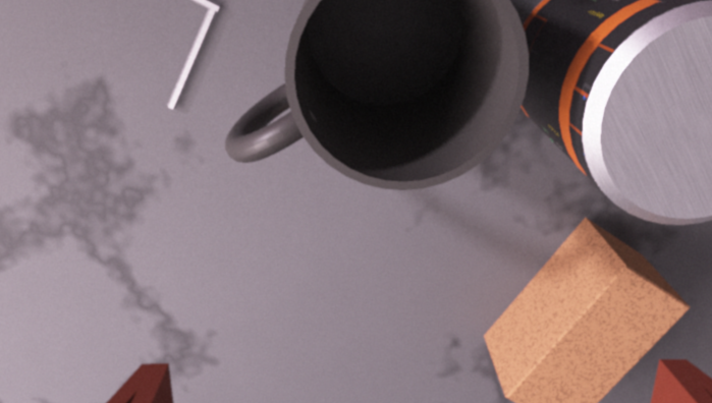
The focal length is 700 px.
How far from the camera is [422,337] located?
1.239ft

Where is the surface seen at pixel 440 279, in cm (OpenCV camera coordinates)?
(4.4, 4.1, 36.5)

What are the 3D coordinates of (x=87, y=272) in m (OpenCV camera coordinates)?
(-0.139, 0.037, 0.359)

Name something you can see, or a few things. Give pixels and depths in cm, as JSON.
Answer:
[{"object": "box", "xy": [581, 326], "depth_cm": 31.4}, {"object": "can", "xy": [656, 95], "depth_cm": 21.9}, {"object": "hex key", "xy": [198, 41], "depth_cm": 31.3}, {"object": "mug", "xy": [395, 74], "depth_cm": 32.1}]

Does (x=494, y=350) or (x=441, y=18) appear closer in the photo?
(x=441, y=18)

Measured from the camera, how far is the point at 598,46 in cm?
23.0

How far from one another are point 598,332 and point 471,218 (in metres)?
0.081

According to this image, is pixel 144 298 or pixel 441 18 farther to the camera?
pixel 144 298

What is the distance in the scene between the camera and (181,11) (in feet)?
1.023

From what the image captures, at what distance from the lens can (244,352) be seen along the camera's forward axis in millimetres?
379

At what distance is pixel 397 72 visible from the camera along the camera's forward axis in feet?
1.051

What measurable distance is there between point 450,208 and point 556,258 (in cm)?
6.0

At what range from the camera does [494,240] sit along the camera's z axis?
0.357 m

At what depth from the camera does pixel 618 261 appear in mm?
310

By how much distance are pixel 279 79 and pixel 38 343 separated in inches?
7.75

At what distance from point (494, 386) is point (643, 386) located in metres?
0.083

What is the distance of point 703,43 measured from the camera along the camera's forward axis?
8.39 inches

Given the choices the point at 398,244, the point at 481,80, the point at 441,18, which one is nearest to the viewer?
the point at 481,80
